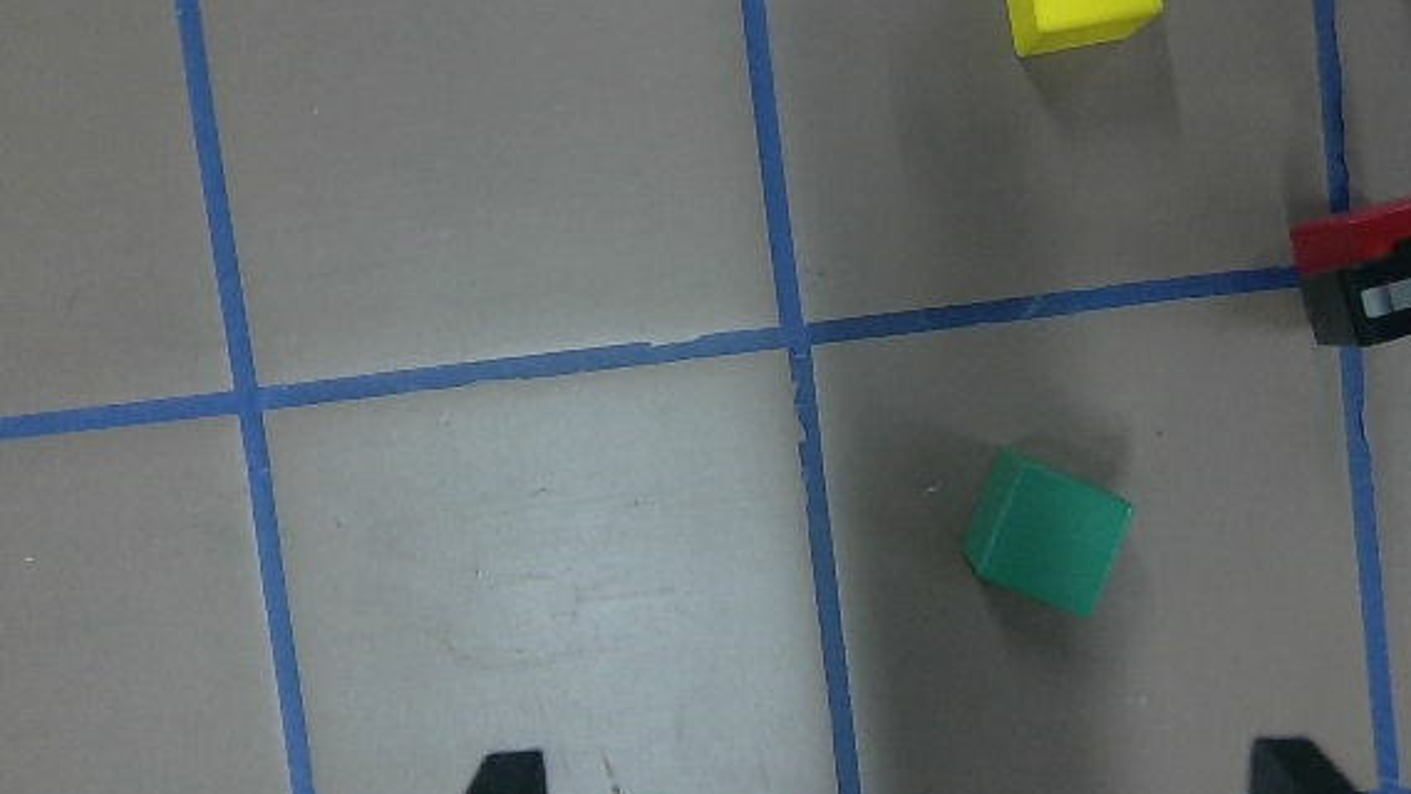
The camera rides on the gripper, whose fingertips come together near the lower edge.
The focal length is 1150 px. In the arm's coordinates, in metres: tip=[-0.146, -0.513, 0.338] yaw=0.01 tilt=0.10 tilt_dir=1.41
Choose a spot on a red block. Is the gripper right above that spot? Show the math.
Red block: pixel (1352, 239)
Spot straight below the gripper: (822, 480)
Offset right in the picture ≈ 0.204 m
Offset up in the picture ≈ 0.096 m
Picture right, in the arm's axes = (cos(yaw), sin(yaw)) = (cos(0.01), sin(0.01)) = (1.000, 0.010)
Picture up, in the arm's axes = (-sin(yaw), cos(yaw)) = (-0.010, 1.000)
Move = offset right × picture right + offset up × picture up = 0.204 × (1.000, 0.010) + 0.096 × (-0.010, 1.000) = (0.203, 0.098) m
Target = tip + move = (-0.146, -0.513) + (0.203, 0.098) = (0.057, -0.415) m
Distance to move = √(0.203² + 0.098²) = 0.225 m
Lined up (within 0.02 m)? 0.225 ≥ 0.02, so no
